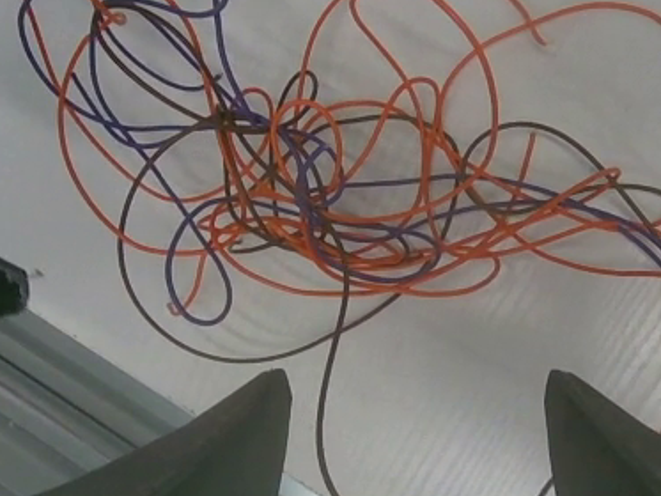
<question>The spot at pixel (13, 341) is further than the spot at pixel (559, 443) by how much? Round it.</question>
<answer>8 inches.</answer>
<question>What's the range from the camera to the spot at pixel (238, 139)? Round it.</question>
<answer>12 inches.</answer>
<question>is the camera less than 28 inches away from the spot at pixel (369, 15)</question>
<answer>Yes.</answer>
